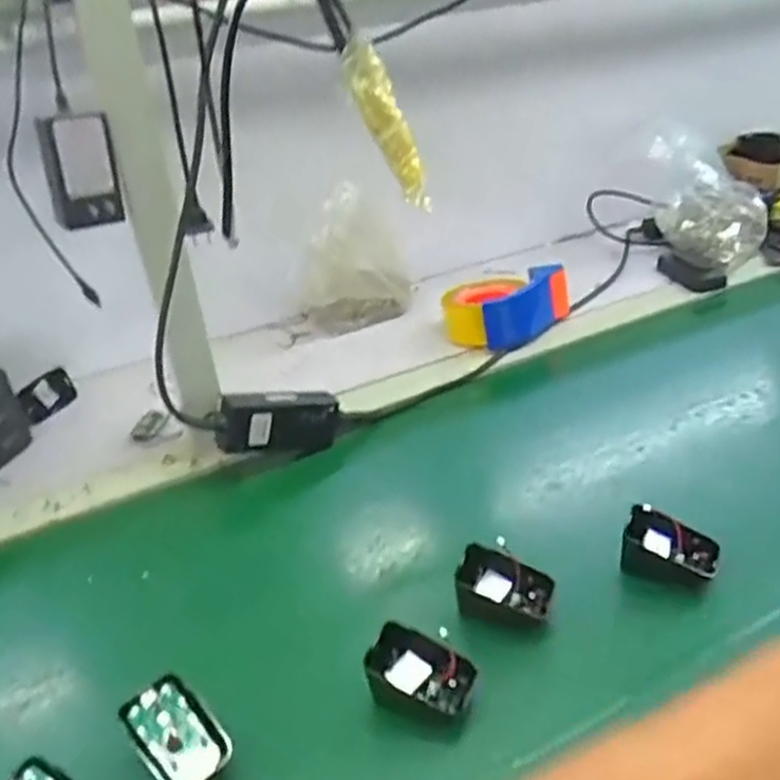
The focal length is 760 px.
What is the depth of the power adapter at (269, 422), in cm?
72.1
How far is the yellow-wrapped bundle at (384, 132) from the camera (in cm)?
30.8
